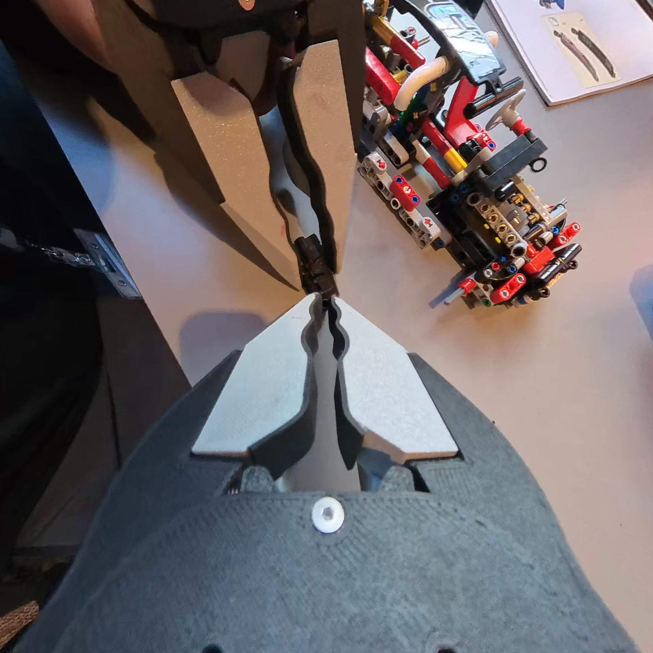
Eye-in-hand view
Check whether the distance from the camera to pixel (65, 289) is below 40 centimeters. yes
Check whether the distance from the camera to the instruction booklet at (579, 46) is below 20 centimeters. no
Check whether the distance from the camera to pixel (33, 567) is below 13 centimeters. no
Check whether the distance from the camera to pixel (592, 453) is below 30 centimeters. yes
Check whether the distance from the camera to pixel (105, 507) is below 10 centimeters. yes
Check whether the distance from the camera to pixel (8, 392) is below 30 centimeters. yes
